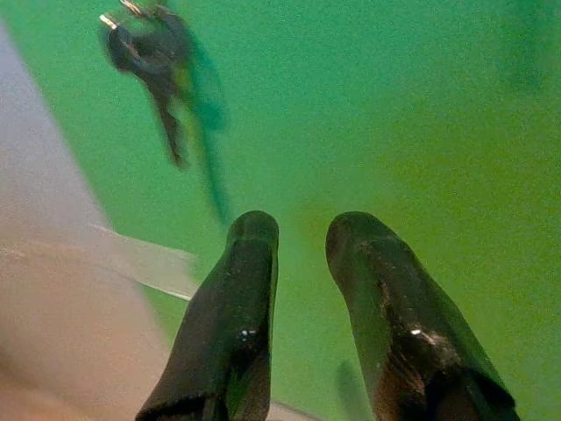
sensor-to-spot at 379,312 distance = 65 mm
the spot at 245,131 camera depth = 132 mm
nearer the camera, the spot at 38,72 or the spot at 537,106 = the spot at 537,106
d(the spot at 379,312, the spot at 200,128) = 102 mm
